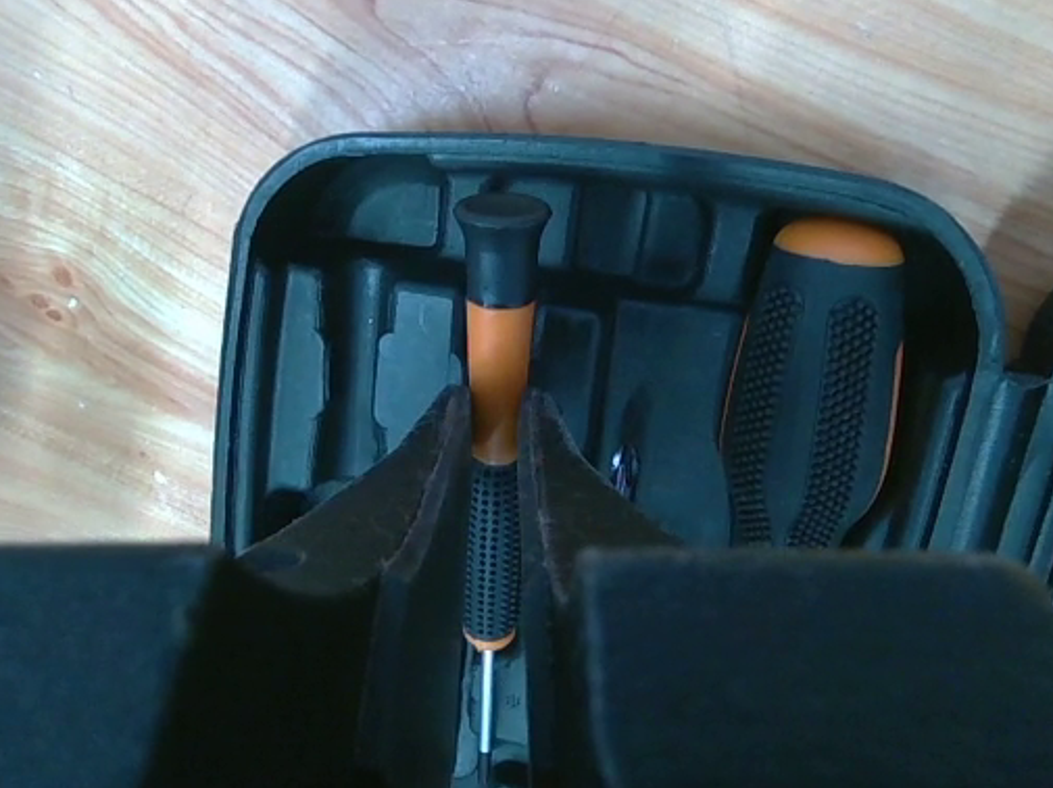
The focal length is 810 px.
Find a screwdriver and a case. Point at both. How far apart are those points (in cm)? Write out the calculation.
Screwdriver: pixel (814, 386), depth ≈ 14.5 cm
Case: pixel (1018, 455), depth ≈ 14.2 cm
Offset in the image plane ≈ 3.7 cm
Depth offset = 14.5 - 14.2 = 0.3 cm
Distance = √(offset in the image plane² + depth offset²) = √(3.7² + 0.3²) = 3.7 cm
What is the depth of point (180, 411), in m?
0.21
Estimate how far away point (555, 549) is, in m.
0.08
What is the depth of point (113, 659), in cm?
3.1
